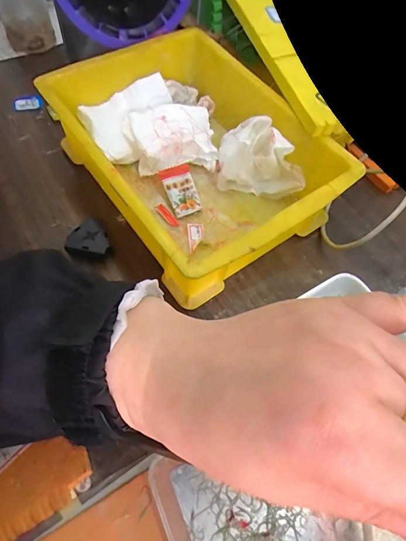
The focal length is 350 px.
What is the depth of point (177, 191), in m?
0.33
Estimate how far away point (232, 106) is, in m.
0.29
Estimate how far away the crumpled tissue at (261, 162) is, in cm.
33.7
